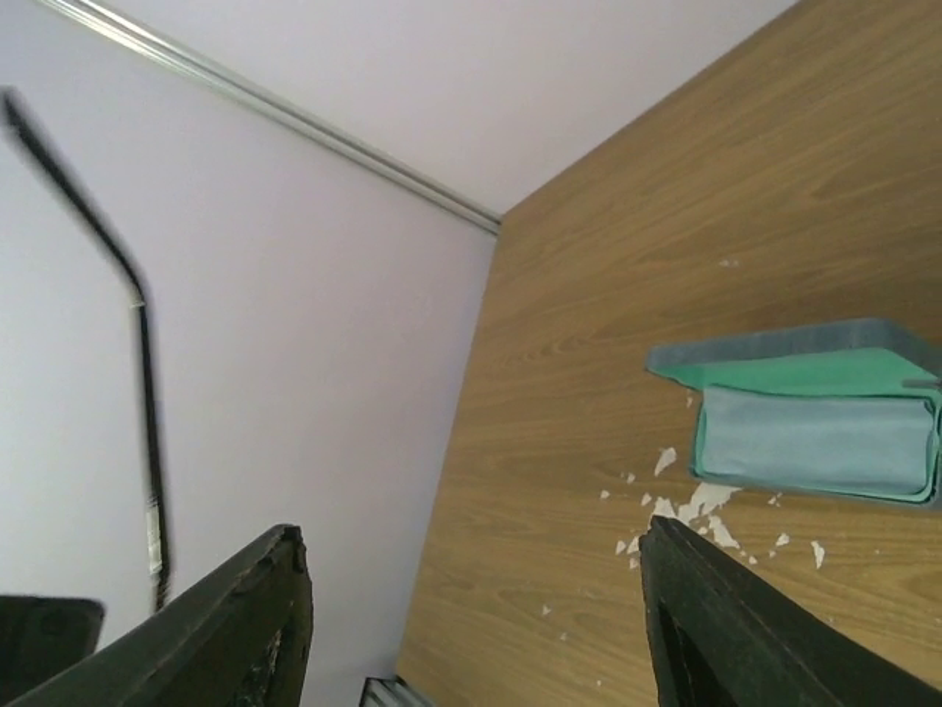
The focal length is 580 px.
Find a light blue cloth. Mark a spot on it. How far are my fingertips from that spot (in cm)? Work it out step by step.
Where the fingertips would meet: pixel (476, 554), depth ~ 9.6 cm
Light blue cloth: pixel (851, 445), depth ~ 34.3 cm
Forward = object depth - fingertip depth = 34.3 - 9.6 = 24.7 cm
Right of the fingertips ~ 22.7 cm
Down from the fingertips ~ 2.1 cm
Distance = sqrt(forward**2 + right**2 + down**2) = sqrt(24.7**2 + 22.7**2 + 2.1**2) = 33.6 cm
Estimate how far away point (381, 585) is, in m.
0.803
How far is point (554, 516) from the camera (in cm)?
57.3
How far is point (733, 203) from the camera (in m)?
0.506
